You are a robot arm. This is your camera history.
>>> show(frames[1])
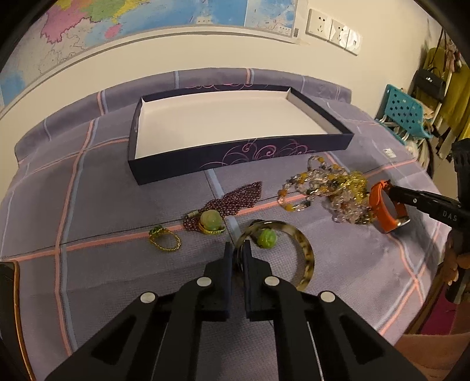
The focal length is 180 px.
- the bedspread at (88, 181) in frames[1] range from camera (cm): 15.6
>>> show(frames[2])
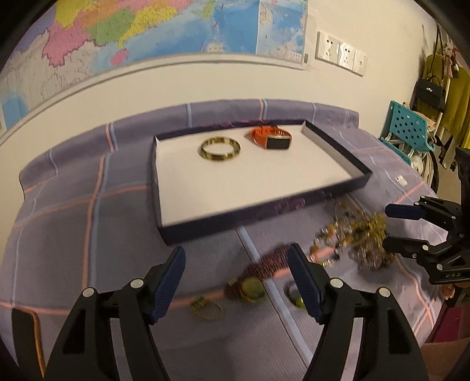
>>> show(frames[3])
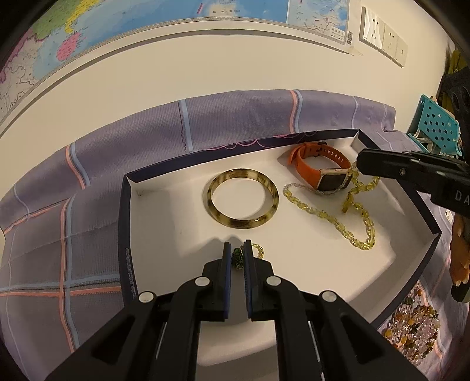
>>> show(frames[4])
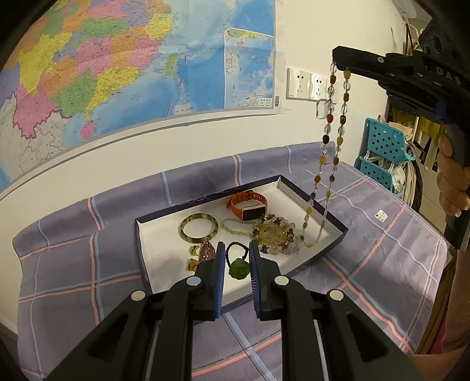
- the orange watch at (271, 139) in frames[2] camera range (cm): 27.1
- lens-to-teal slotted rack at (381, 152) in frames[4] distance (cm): 64.5
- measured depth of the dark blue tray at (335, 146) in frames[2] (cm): 27.9
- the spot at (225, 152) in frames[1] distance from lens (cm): 17.0
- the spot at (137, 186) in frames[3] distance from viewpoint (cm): 15.1
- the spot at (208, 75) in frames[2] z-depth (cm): 30.0
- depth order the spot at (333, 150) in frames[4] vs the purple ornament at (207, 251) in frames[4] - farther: spot at (333, 150) in frames[4]
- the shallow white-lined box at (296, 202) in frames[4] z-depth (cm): 34.7
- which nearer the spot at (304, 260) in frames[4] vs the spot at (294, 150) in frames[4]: spot at (304, 260) in frames[4]
